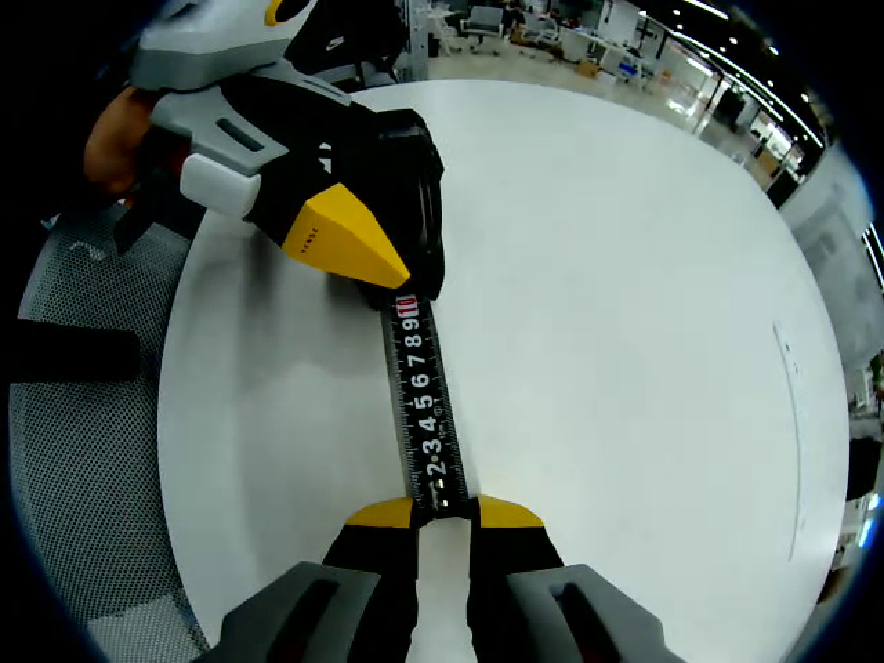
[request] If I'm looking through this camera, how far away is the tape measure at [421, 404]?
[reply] About 12.4 cm.
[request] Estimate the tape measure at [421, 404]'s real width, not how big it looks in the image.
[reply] About 2.4 cm.
